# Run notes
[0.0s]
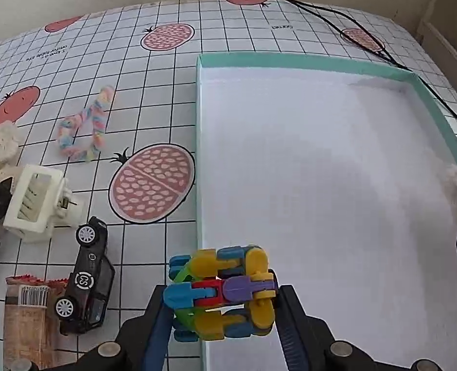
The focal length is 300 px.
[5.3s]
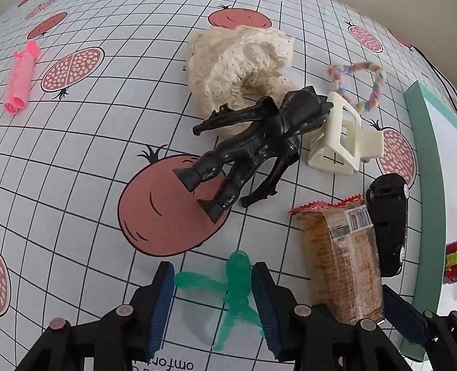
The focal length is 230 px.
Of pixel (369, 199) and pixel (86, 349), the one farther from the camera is pixel (369, 199).
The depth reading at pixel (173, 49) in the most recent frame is 17.8 centimeters.
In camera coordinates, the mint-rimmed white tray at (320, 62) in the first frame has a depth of 26.2 centimeters.
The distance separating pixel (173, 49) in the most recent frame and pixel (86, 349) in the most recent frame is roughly 22.1 centimeters.
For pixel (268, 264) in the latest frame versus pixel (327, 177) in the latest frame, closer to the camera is pixel (268, 264) in the latest frame.
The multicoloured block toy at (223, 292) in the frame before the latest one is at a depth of 9.6 centimeters.
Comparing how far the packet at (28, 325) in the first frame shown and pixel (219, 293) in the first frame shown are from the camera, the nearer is pixel (219, 293) in the first frame shown.
